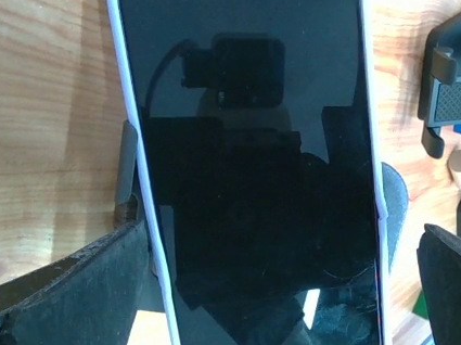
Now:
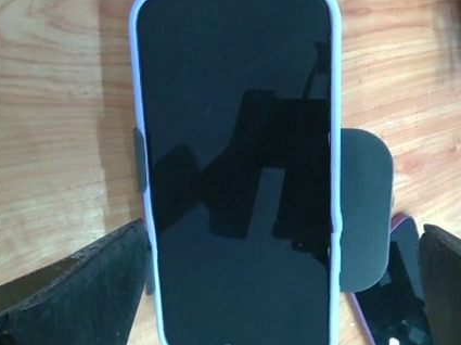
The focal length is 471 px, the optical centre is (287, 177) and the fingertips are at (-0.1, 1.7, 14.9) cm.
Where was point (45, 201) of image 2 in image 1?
[2, 183]
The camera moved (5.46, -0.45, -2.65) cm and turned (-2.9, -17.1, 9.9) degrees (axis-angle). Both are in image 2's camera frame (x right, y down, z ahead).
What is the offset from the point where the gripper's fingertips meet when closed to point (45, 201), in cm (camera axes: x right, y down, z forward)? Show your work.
In image 1: (2, 183)
Lens distortion: small
With the camera's turn undone = (2, 183) rotated by (2.9, 17.1, -9.9) degrees = (171, 192)
Disparity in x = 171 - 45 = 126 px
Pixels from centre = 171 - 287 = -116 px
Depth = (focal length · move right - pixels from centre · move ahead) / disparity = (471 · 5.46 - (-116) · (-2.65)) / 126 = (2571.66 - 307.4) / 126 = 2264.26 / 126 = 18.0 cm
Right of the camera = (x - centre x) · depth / focal length = (45 - 287) · 18.0 / 471 = -9.2 cm
Down from the camera = (y - centre y) · depth / focal length = (201 - 177) · 18.0 / 471 = 0.9 cm
Offset = (right, down, depth) - fingertips = (-9.2, 0.9, 18.0) - (-0.1, 1.7, 14.9) = (-9.1, -0.8, 3.1) cm
Between the fingers? no
